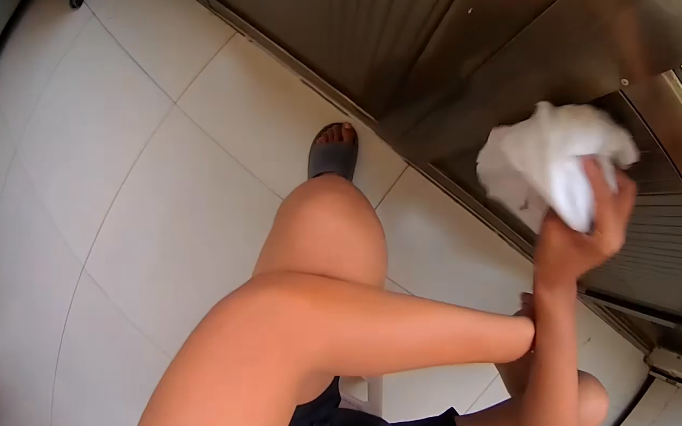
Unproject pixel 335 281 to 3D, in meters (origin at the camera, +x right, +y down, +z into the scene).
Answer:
(-0.005, 0.051, 0.241)

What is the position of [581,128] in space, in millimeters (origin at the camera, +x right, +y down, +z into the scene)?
(184, -62, 200)

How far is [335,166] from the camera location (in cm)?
75.4

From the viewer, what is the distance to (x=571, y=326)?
0.883 ft

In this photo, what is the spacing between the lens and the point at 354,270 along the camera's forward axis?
25.4 cm

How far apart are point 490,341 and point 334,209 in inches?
7.35

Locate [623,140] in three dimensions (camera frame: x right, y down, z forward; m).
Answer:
(0.233, -0.056, 0.196)

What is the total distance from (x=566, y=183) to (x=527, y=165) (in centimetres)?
3.7

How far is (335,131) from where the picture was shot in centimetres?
75.4

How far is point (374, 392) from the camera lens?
66.5 cm

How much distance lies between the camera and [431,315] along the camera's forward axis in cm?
24.7

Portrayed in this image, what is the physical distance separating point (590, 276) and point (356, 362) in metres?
0.801

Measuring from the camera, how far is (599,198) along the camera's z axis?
215 mm

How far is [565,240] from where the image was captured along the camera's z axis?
251 mm

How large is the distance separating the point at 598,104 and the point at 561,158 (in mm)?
63

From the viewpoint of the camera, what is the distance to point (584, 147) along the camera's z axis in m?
0.200

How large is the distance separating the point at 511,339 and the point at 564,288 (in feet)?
0.241
